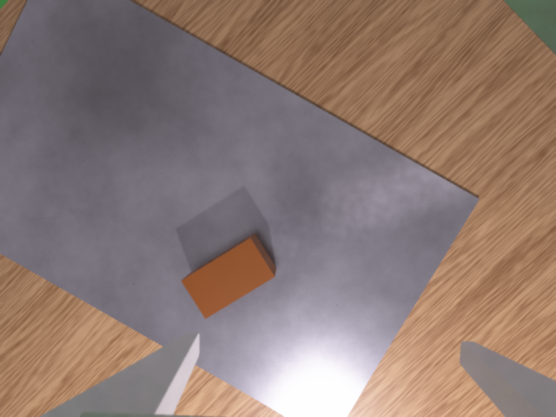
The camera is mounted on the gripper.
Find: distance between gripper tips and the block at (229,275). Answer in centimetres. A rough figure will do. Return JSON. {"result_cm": 18}
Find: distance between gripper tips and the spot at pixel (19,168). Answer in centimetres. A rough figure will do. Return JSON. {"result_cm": 33}
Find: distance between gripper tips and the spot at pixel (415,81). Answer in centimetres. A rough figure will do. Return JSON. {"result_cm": 26}
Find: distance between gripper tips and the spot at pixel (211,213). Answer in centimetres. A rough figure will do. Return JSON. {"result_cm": 22}
